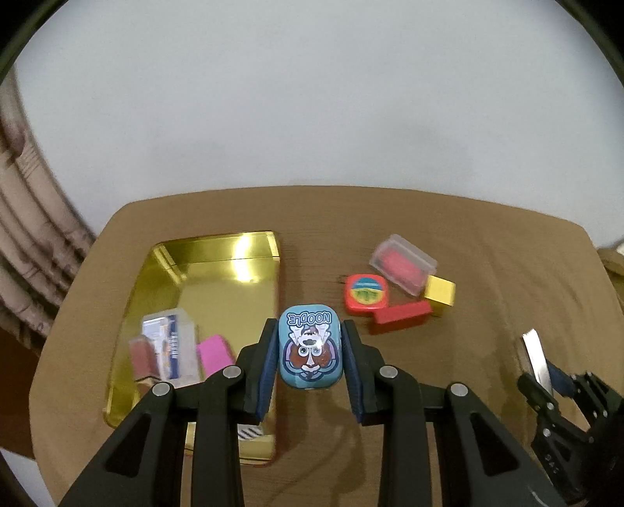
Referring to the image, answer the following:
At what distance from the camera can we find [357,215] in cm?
37.5

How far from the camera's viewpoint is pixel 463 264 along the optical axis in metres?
0.308

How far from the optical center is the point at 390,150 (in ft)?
1.133

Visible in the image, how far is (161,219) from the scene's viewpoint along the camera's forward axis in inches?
15.60

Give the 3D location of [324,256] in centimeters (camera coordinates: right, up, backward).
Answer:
(2.1, 0.7, -32.8)

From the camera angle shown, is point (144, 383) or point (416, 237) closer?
point (144, 383)

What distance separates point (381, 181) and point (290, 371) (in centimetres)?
38.5

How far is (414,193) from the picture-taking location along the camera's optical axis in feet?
1.328

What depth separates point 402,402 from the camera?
0.199ft

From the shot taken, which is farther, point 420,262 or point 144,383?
point 420,262

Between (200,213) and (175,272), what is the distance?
0.136 metres

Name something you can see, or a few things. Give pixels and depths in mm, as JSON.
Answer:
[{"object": "open gold-lined toffee tin", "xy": [218, 284], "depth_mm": 290}, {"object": "yellow cube", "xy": [439, 291], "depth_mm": 237}, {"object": "small blue tin", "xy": [311, 353], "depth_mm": 98}, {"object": "red tape measure", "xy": [366, 298], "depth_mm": 248}, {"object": "red insert", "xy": [403, 265], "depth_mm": 276}, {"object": "red block", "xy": [401, 321], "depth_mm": 231}]

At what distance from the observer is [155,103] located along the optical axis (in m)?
0.280

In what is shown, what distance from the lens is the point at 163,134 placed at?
333 mm

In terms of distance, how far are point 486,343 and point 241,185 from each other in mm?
479

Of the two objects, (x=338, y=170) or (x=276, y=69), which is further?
(x=338, y=170)

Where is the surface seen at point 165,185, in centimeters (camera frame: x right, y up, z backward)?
(-30.6, 16.0, -42.6)

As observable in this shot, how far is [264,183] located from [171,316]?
0.983 ft
